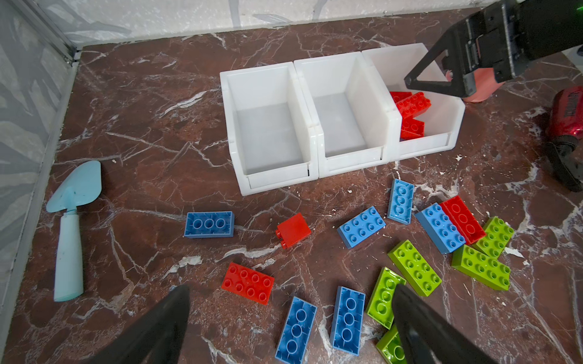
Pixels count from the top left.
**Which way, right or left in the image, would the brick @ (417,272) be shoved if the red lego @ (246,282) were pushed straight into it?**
right

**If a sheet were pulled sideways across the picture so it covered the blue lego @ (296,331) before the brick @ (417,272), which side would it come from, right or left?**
left

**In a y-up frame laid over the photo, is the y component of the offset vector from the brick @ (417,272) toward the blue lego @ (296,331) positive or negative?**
negative

